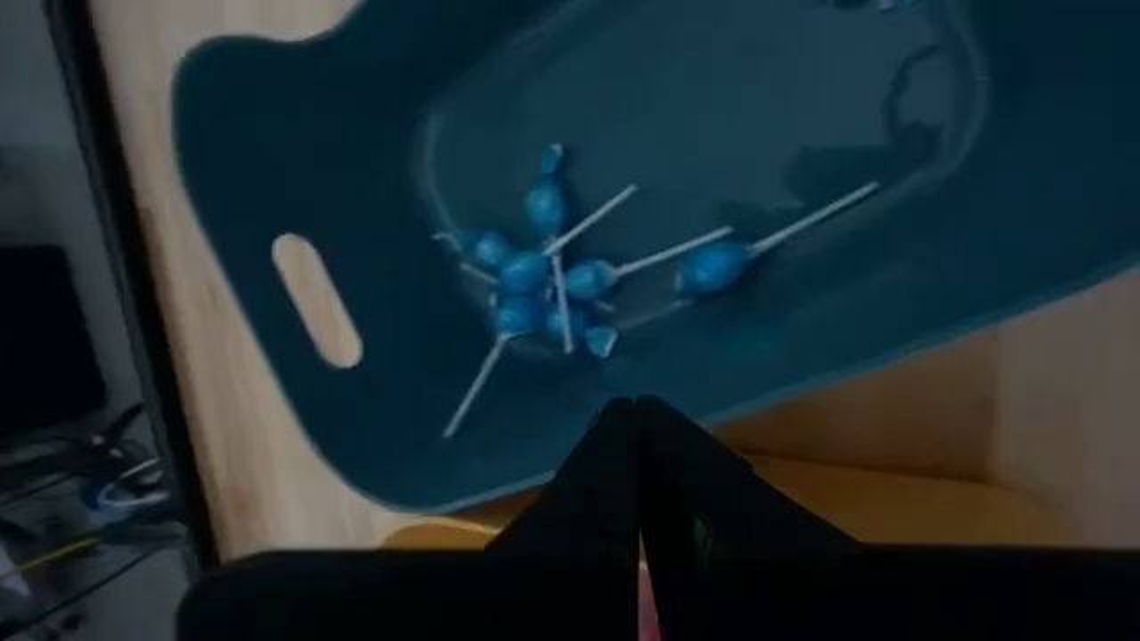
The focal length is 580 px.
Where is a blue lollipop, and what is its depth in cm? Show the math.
Position in the image: (715, 267)
Edge pixels: (676, 287), (876, 187)
Size in pixels = sqrt((876 - 676)^2 + (287 - 187)^2) = 224 px
Real size ≈ 8.7 cm
Depth = focal length * real size / size in pixels = 580 * 8.7 / 224 = 22.5 cm
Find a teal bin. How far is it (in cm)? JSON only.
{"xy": [362, 134], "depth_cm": 26.8}
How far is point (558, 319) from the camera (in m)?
0.278
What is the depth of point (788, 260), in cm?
23.5
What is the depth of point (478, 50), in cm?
26.6
